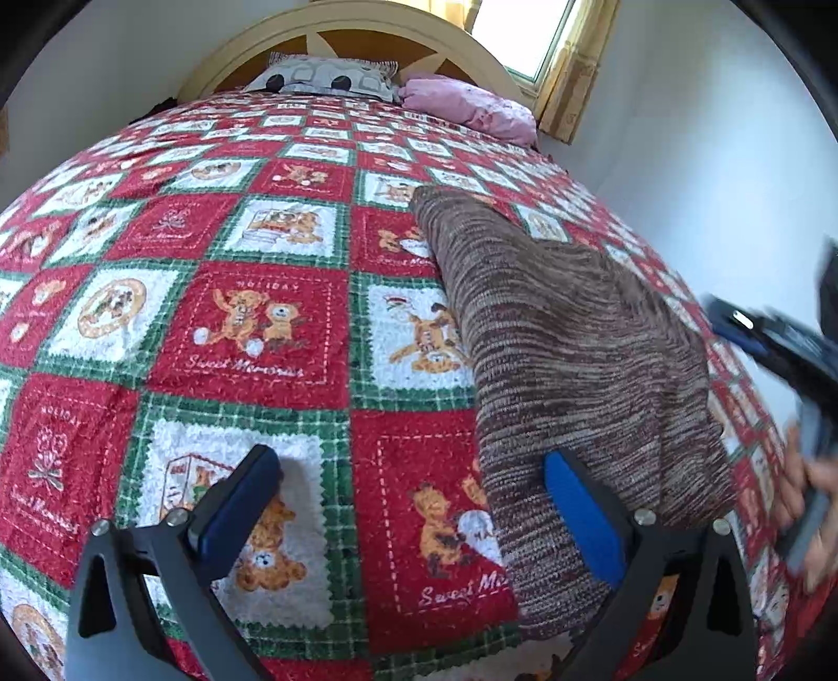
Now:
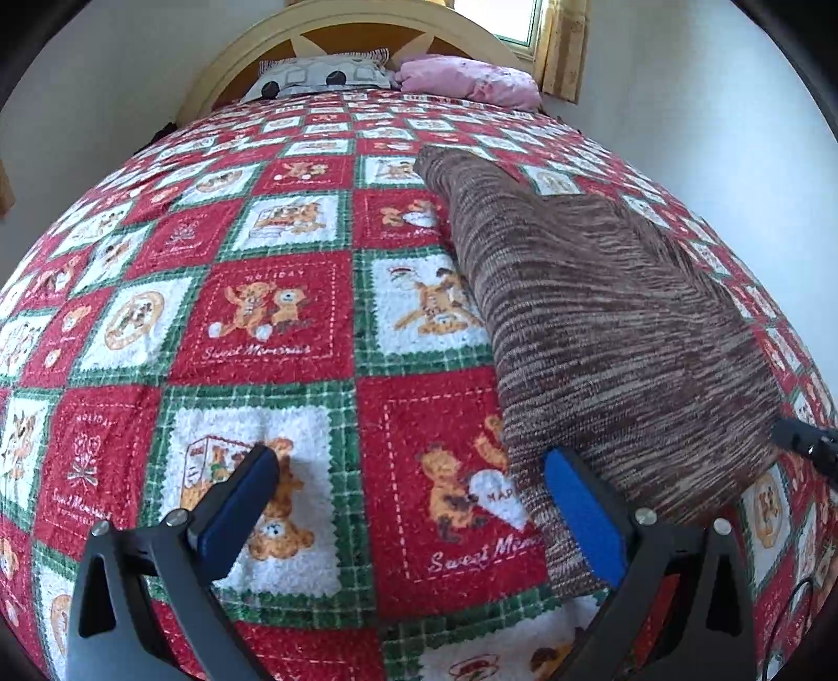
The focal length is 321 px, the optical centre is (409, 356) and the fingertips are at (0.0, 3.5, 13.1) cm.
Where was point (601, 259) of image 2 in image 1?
[573, 311]
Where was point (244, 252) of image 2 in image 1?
[236, 254]
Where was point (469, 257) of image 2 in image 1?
[456, 300]
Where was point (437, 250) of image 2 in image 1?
[432, 283]
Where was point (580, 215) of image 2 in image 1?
[565, 262]
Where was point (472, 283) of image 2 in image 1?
[459, 322]
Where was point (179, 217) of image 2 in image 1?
[170, 201]
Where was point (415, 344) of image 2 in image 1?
[408, 380]
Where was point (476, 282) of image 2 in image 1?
[462, 322]
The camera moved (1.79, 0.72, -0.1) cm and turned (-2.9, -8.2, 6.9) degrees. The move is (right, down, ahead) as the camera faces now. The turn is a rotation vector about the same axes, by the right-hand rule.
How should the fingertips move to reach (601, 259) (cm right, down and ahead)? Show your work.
Match in image 1: (573, 311)
Lens distortion: too large to triangulate
Estimated depth ≈ 14.7 cm
Right of the camera ≈ 10.5 cm
Down from the camera ≈ -5.3 cm
From the fingertips = (right, down, depth) - fingertips = (10.5, -5.3, 14.7) - (0.0, 3.5, 13.1) = (10.5, -8.8, 1.6) cm
Would the fingertips close on that exact spot? no
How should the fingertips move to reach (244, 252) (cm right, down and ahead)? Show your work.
Match in image 1: (236, 254)
Lens distortion: large, but it mostly cancels out here
With the camera's turn undone = (236, 254) rotated by (2.9, 8.2, -6.9) degrees = (278, 261)
Parallax in x = 278 - 244 = 34 px
Pixels from centre = 278 - 409 = -131 px
Depth = (focal length × move right - pixels from centre × move ahead) / parallax = (321 × 1.79 - (-131) × (-0.1)) / 34 = (574.59 - 13.1) / 34 = 561.49 / 34 = 16.5 cm
Right of the camera ≈ -9.8 cm
Down from the camera ≈ -6.2 cm
From the fingertips = (right, down, depth) - fingertips = (-9.8, -6.2, 16.5) - (0.0, 3.5, 13.1) = (-9.8, -9.7, 3.4) cm
Would the fingertips close on that exact spot? no
